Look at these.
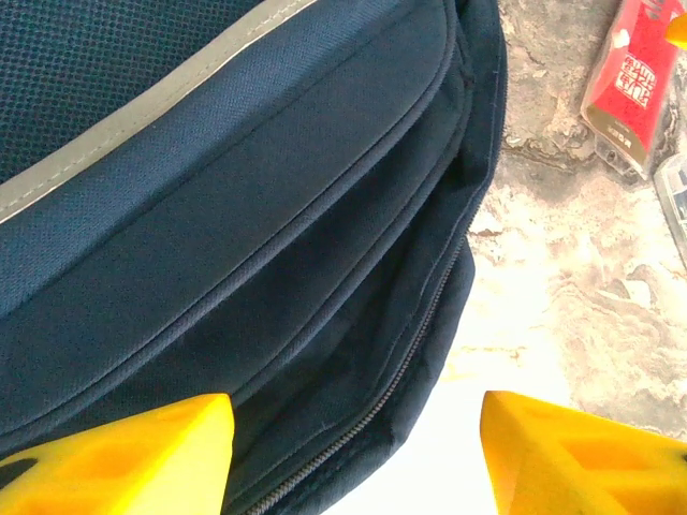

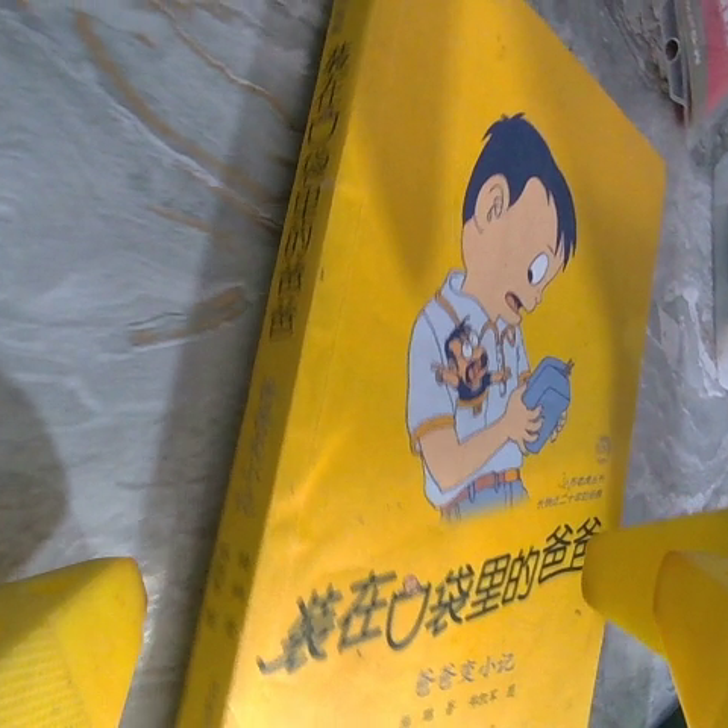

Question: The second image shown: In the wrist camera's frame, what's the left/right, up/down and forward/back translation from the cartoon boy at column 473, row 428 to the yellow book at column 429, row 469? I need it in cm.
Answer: left 1.2 / down 0.8 / back 1.1

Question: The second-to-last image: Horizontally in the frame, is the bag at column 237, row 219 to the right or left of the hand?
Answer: left

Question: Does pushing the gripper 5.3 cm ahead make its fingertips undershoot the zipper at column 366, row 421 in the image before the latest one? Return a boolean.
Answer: false

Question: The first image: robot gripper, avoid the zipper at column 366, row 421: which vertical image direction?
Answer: up

